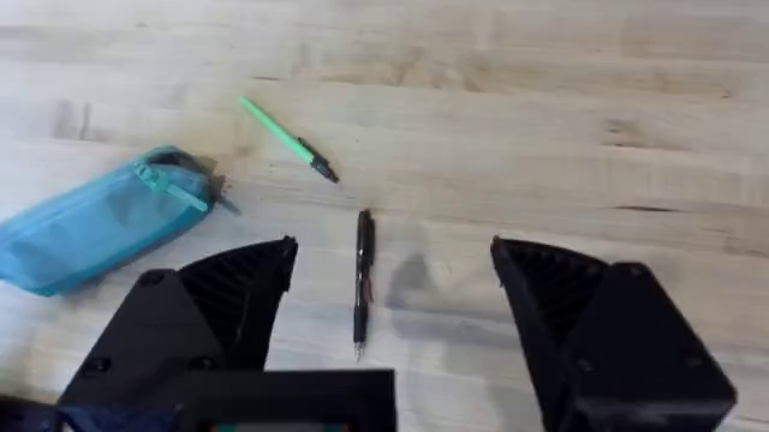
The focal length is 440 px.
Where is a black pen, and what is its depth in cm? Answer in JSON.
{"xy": [364, 251], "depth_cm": 43.3}
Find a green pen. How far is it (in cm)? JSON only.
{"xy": [310, 156], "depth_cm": 45.4}
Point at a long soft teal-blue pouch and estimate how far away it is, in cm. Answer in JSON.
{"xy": [78, 234], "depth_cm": 41.4}
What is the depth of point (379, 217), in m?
0.443
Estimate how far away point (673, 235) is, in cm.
40.1
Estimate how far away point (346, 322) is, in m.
0.434
